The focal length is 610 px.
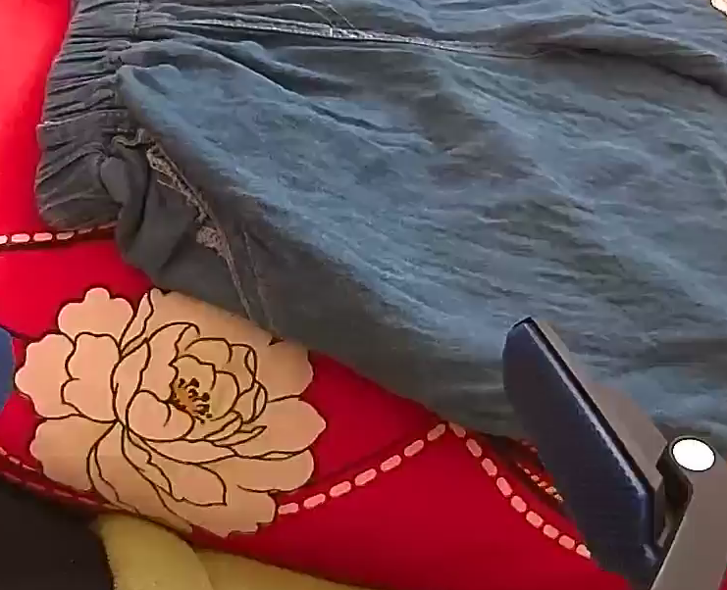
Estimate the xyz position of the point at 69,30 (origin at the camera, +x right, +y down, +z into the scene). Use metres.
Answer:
(-0.132, -0.117, 0.231)

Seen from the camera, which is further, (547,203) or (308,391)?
(547,203)

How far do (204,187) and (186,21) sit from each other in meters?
0.107

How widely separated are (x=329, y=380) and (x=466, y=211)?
80 mm

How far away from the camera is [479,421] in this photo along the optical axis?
18.6 cm

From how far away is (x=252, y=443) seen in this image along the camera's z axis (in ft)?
0.623

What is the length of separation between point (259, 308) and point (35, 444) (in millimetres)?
91

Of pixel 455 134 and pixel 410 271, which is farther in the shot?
pixel 455 134

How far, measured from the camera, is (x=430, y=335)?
0.602ft

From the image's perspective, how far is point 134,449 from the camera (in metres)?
0.184

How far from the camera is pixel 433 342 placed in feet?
0.601

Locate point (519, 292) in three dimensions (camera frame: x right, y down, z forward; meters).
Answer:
(0.055, 0.001, 0.211)

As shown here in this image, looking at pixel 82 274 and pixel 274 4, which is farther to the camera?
pixel 274 4

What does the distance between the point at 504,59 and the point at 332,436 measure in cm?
19.2

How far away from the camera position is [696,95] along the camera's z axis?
0.298 metres

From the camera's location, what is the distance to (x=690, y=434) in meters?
0.195

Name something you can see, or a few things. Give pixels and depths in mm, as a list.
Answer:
- elastic waistband (99,57): 215 mm

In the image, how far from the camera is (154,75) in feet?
0.671
